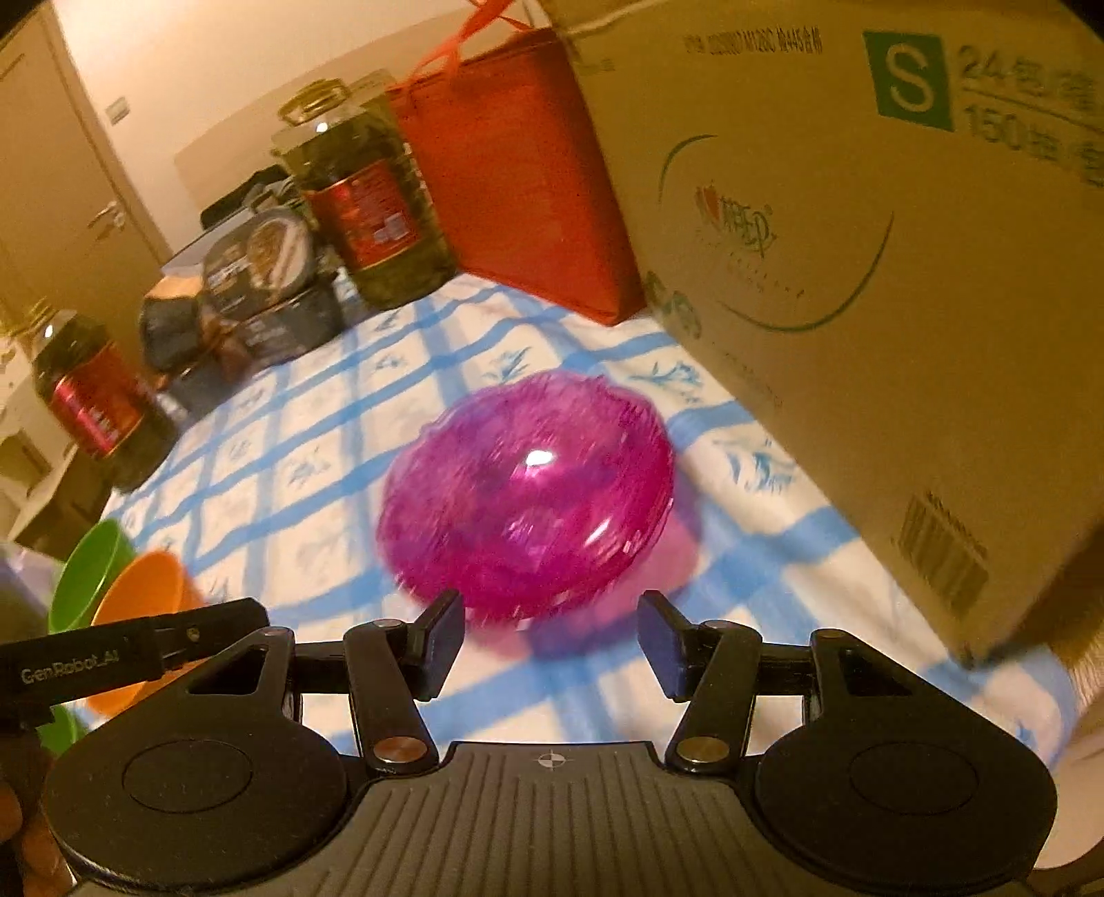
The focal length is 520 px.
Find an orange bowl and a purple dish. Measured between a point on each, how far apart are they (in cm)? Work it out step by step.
Orange bowl: at (155, 584), depth ≈ 34.4 cm
Purple dish: at (538, 487), depth ≈ 35.6 cm
Gap across the image ≈ 34.1 cm
Depth gap = 35.6 - 34.4 = 1.2 cm
Total distance = √(gap across the image² + depth gap²) = √(34.1² + 1.2²) = 34.1 cm
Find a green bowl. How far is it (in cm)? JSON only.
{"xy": [116, 553], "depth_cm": 36.8}
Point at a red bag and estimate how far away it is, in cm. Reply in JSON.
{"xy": [500, 132], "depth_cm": 38.6}
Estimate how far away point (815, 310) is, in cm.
20.5
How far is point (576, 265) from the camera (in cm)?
45.6
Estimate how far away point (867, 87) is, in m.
0.10
